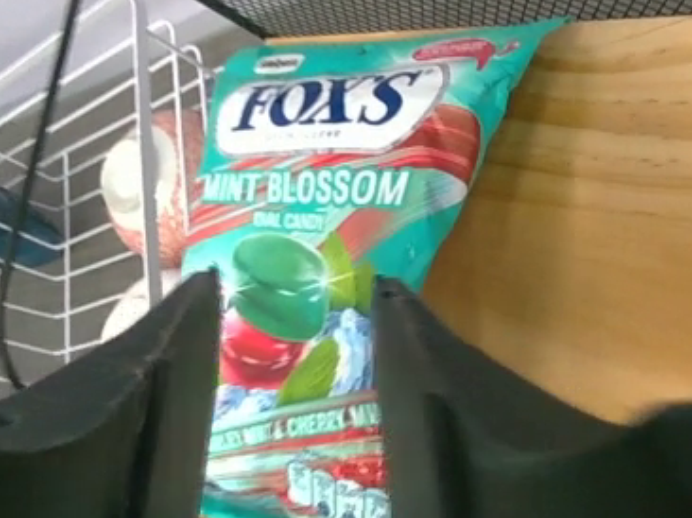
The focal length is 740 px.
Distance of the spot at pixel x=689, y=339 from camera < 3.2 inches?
no
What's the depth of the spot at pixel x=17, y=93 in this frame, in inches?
27.1 inches
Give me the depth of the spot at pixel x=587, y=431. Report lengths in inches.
3.0 inches
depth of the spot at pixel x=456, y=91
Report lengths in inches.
7.8 inches
